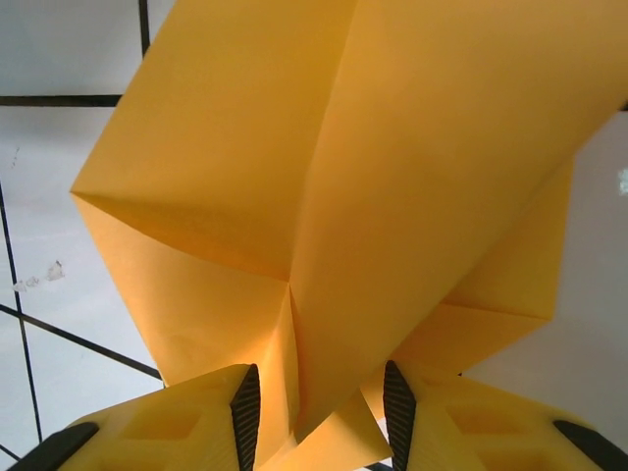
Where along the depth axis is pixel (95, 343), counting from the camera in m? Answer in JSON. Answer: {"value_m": 0.165}
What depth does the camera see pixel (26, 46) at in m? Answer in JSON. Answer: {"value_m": 0.143}
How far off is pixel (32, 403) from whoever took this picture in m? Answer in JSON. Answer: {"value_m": 0.204}
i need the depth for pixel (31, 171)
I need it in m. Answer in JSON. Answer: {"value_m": 0.159}
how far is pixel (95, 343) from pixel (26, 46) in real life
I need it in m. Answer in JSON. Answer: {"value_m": 0.119}
